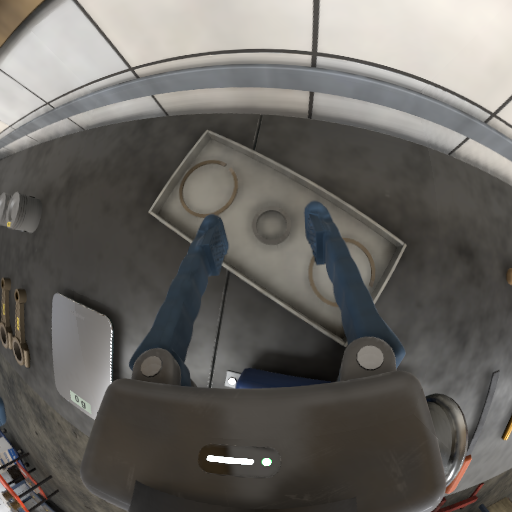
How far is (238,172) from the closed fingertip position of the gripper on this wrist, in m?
0.147

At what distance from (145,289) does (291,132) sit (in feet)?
0.976

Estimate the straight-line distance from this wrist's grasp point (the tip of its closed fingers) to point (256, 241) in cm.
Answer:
10.3

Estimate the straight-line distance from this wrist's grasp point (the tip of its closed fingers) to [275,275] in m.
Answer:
0.107

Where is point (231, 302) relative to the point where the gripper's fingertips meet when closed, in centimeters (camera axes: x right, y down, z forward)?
(-3.7, 7.8, 10.5)

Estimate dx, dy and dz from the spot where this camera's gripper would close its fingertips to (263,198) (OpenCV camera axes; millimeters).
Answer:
(3, -49, 107)

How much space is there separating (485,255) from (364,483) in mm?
386

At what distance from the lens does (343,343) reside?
0.237 m

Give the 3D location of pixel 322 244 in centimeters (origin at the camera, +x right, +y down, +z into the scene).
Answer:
(4.1, -0.7, 13.8)

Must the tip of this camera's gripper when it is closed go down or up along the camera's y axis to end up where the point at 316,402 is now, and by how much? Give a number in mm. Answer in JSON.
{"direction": "down", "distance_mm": 57}

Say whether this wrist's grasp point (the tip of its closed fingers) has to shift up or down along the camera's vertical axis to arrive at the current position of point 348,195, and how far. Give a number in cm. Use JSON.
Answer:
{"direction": "up", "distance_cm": 5.5}

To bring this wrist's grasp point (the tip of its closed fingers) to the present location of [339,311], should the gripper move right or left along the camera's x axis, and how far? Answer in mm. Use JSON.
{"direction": "right", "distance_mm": 91}

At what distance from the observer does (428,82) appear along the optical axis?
164 mm

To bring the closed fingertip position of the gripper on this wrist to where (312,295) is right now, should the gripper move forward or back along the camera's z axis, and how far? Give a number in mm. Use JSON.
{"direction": "forward", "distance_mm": 88}

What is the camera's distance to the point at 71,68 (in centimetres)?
19.2

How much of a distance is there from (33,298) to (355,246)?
2.041 ft

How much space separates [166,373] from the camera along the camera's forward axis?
0.071m

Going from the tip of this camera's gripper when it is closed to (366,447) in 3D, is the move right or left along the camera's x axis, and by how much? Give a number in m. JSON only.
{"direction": "right", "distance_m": 0.018}

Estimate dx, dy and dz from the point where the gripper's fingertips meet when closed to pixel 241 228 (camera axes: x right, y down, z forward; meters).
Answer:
(-0.024, -0.012, 0.107)

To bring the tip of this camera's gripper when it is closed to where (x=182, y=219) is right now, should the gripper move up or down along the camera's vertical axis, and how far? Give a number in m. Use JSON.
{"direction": "up", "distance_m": 0.027}
